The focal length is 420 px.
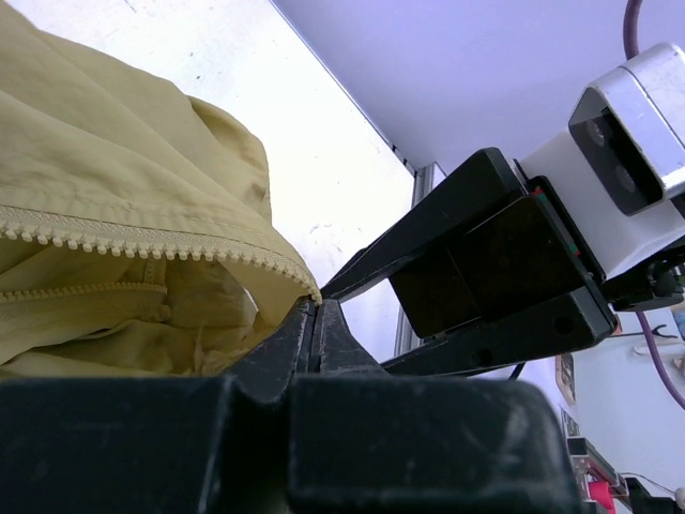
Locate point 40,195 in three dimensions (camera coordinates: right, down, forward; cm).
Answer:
(-8.0, -1.8, 11.3)

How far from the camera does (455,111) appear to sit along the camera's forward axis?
60.6 cm

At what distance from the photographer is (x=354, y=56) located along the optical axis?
1.852ft

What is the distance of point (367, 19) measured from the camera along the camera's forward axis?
528 millimetres

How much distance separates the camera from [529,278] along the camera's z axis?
0.172m

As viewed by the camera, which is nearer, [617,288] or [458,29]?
[617,288]

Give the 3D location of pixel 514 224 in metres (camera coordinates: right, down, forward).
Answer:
(0.074, -0.015, 0.173)

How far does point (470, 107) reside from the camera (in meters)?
0.599

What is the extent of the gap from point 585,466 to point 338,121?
0.757 m

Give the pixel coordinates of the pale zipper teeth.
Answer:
(139, 248)

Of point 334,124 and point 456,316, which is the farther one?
point 334,124

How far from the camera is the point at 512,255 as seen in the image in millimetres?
175

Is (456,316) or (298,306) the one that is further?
(456,316)

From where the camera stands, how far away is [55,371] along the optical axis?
0.202 meters

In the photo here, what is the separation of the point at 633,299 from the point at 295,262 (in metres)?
0.232

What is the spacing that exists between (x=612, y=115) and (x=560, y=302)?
67mm

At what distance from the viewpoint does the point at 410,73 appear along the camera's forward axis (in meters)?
0.571

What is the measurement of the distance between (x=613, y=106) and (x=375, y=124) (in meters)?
0.521
